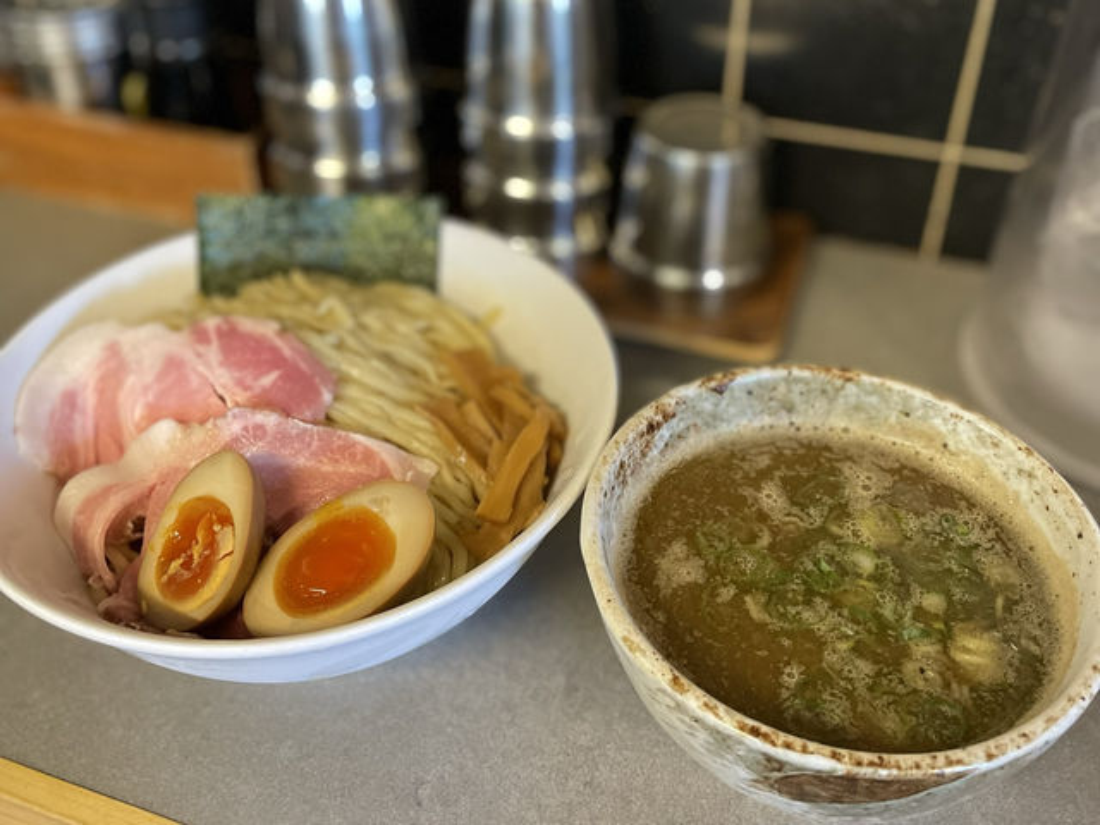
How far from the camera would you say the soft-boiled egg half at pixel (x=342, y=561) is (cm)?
46.6 centimeters from the camera.
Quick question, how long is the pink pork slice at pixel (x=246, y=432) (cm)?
Somewhere around 11.7 centimeters.
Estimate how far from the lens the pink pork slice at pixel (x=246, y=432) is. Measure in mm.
Maybe 497 millimeters.
